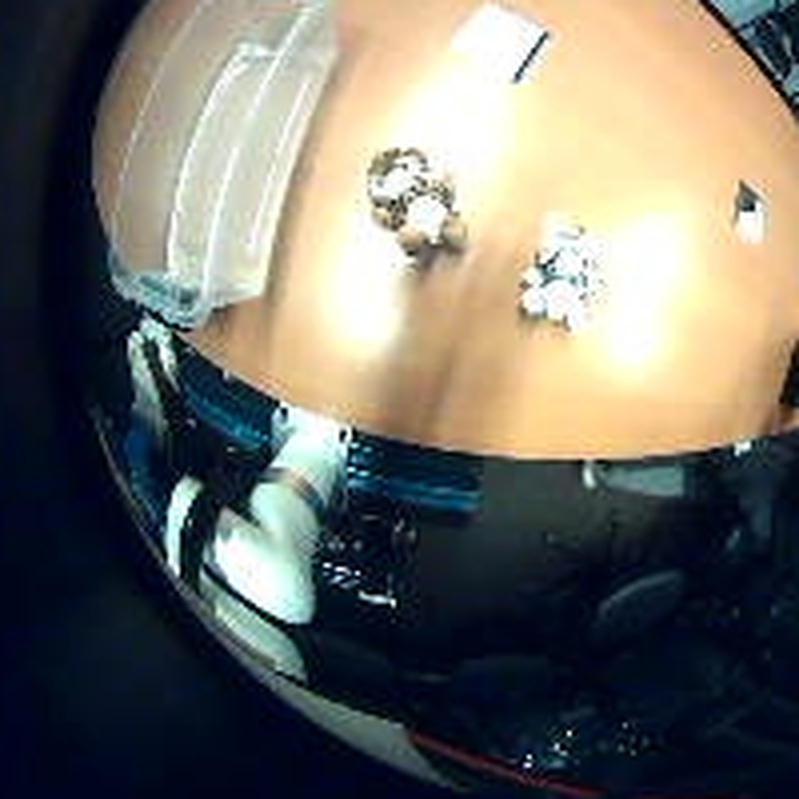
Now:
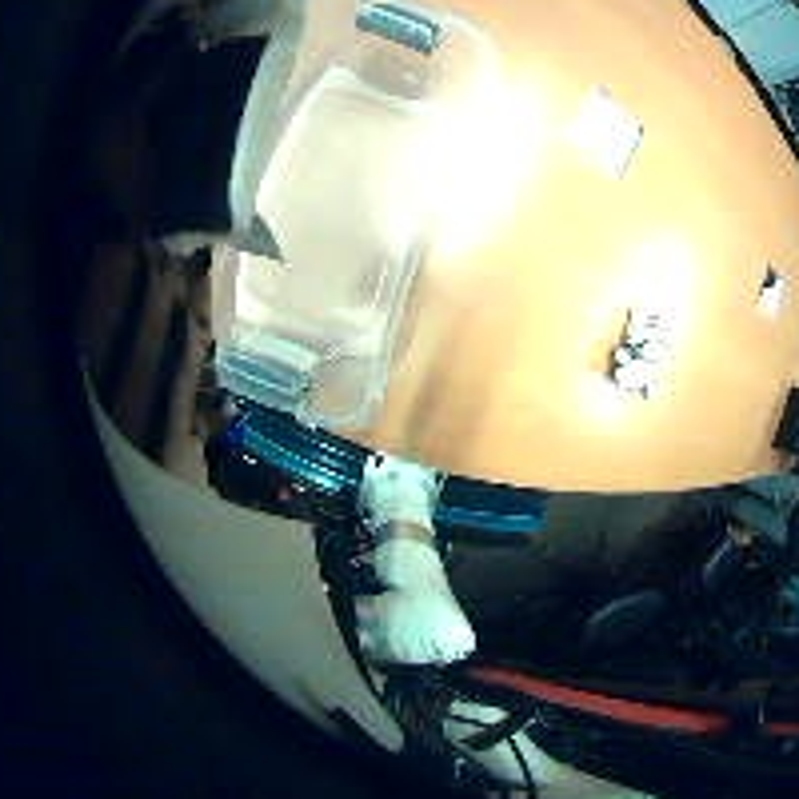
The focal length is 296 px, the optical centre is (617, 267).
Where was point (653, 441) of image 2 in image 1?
[606, 393]
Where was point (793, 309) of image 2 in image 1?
[781, 236]
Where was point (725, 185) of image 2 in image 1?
[667, 91]
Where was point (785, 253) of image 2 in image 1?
[760, 172]
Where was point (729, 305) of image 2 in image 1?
[696, 230]
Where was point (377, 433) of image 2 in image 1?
[270, 376]
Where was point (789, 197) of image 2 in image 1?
[754, 109]
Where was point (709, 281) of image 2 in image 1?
[658, 194]
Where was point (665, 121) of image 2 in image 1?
[576, 27]
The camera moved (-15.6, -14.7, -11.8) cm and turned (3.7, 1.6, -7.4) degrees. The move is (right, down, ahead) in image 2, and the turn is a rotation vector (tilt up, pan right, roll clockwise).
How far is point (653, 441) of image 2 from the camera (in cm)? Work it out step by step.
Same point in image 1: (606, 393)
Lens distortion: too large to triangulate
Estimated depth ≈ 64.9 cm
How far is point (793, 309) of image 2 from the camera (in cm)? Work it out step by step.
Same point in image 1: (781, 236)
Lens distortion: too large to triangulate
Estimated depth ≈ 112.6 cm
